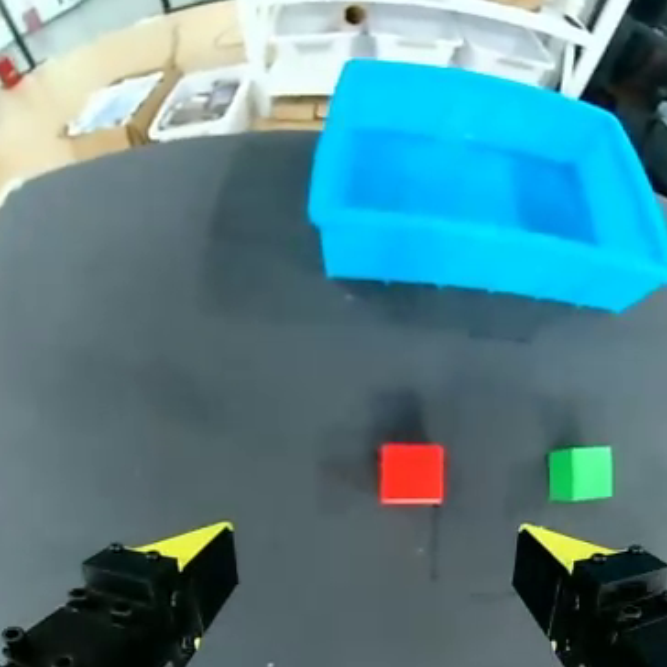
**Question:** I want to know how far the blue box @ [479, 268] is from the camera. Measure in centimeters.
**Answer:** Around 21.6 centimeters

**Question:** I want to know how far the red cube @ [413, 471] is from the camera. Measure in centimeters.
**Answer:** Around 18.8 centimeters

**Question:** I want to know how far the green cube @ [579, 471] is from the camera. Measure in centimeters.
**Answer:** Around 19.4 centimeters

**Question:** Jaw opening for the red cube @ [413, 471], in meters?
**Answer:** Around 0.034 meters

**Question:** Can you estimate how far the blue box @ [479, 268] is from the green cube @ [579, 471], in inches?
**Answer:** Around 5.2 inches

